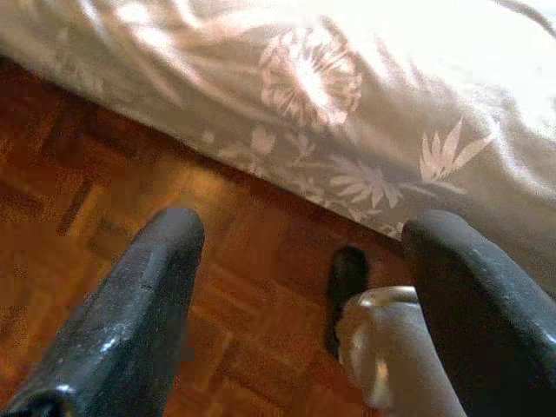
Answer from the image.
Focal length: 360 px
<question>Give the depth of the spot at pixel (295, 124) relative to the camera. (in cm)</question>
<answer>Roughly 27.7 centimeters</answer>
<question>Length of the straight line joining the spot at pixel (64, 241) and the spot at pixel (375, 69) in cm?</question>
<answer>Roughly 73.1 centimeters</answer>
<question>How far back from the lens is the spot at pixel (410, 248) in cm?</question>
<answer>Roughly 9.9 centimeters</answer>
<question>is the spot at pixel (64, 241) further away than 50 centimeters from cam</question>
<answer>Yes</answer>
